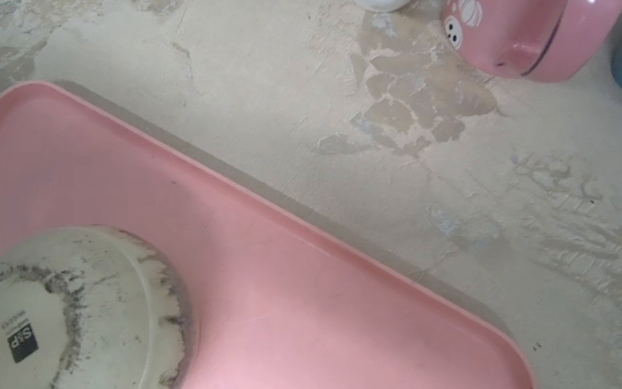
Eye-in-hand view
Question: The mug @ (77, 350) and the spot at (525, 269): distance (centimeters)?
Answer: It's about 23.0cm.

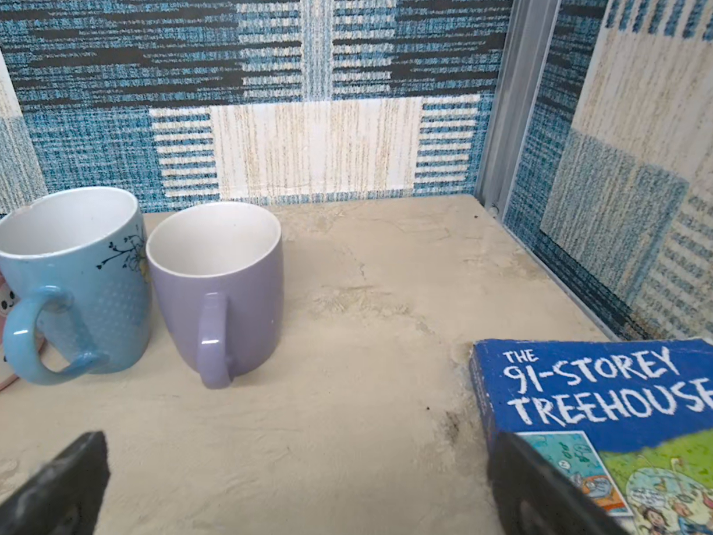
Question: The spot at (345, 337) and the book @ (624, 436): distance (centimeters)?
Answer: It's about 16.5cm.

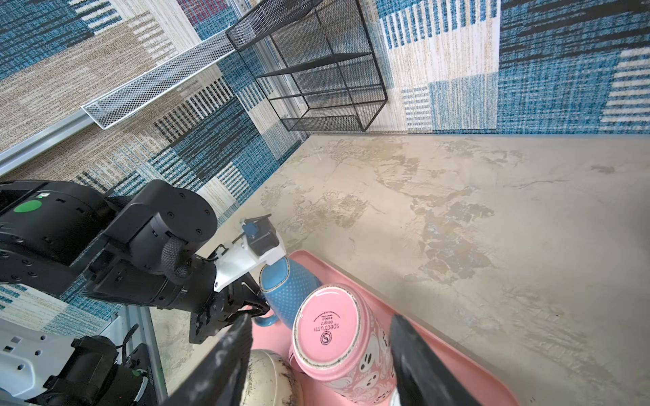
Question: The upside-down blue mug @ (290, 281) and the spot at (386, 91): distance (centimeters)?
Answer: It's about 51.0cm.

